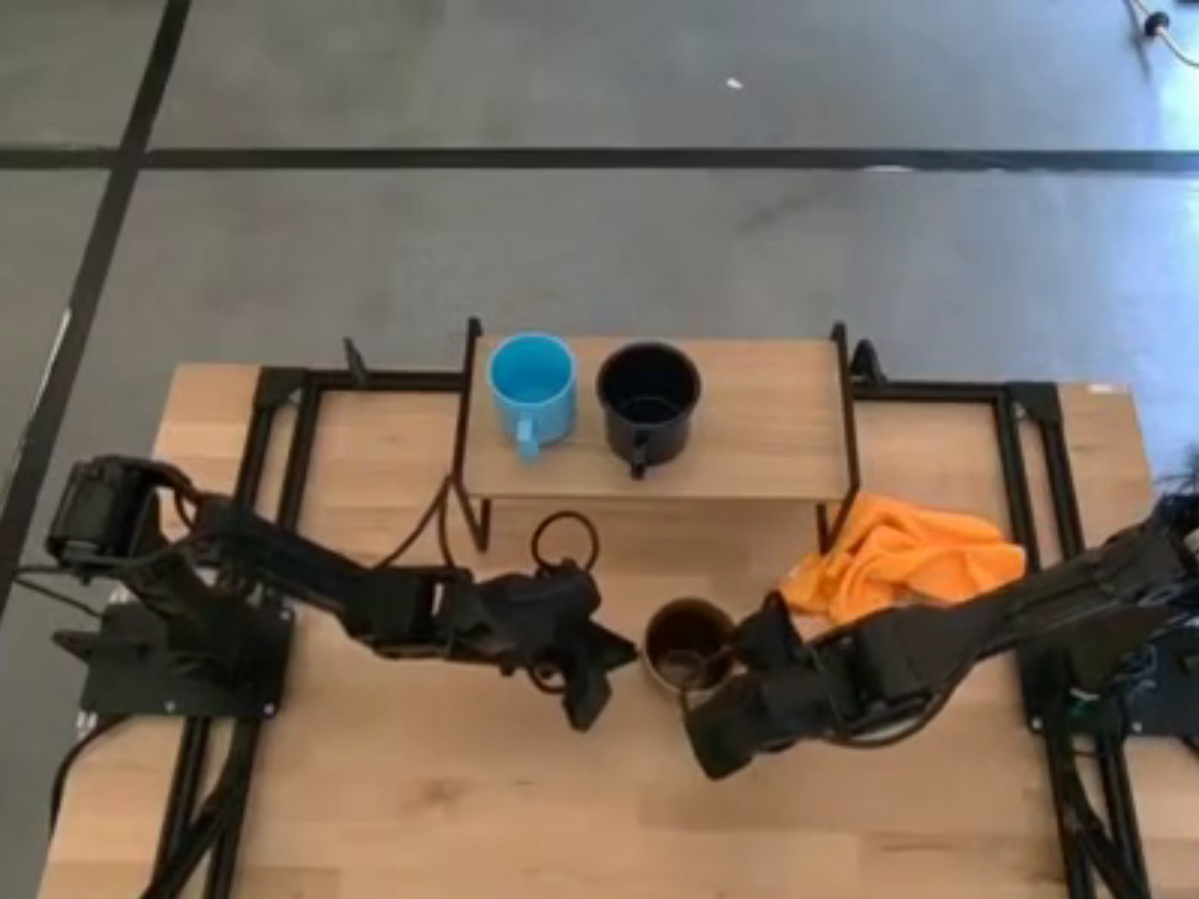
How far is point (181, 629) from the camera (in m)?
0.88
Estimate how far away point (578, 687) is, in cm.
86.9
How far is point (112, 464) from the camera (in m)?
0.70
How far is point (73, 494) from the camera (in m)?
0.68
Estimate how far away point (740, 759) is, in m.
0.82
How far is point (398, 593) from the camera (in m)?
0.82
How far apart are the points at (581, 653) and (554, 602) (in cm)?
5.6
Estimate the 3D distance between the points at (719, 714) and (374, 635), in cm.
30.3
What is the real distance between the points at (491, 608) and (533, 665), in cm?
12.8
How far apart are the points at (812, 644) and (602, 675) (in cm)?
21.7
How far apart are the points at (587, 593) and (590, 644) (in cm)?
6.7
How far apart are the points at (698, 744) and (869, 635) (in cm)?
19.5
